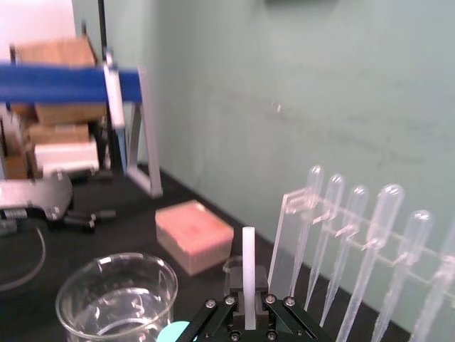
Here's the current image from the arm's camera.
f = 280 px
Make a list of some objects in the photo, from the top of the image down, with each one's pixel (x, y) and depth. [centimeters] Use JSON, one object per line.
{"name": "cardboard box", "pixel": [75, 51], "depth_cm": 153.2}
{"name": "white blue pipette", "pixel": [111, 72], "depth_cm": 53.2}
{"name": "cardboard box", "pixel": [38, 134], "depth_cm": 150.5}
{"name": "plastic pipette", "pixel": [315, 178], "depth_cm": 25.8}
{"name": "plastic pipette", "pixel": [335, 189], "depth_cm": 24.3}
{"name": "plastic pipette", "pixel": [390, 198], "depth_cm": 19.8}
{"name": "plastic pipette", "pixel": [357, 202], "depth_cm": 22.4}
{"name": "clear acrylic rack", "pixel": [285, 213], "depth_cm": 27.6}
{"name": "plastic pipette", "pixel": [419, 224], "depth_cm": 18.8}
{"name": "pink box", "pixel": [196, 238], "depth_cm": 42.7}
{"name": "glass beaker", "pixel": [125, 297], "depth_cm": 28.1}

